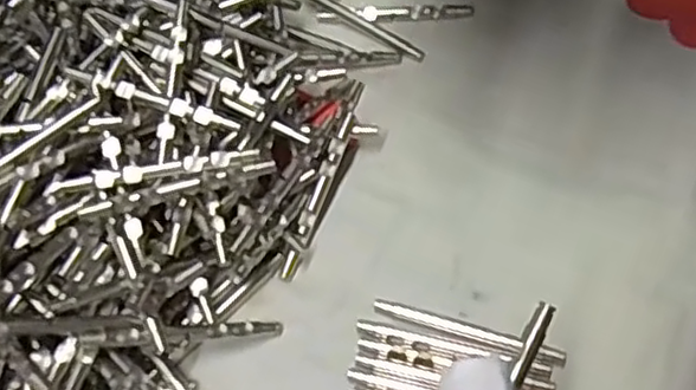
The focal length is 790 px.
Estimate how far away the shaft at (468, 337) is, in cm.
28.0
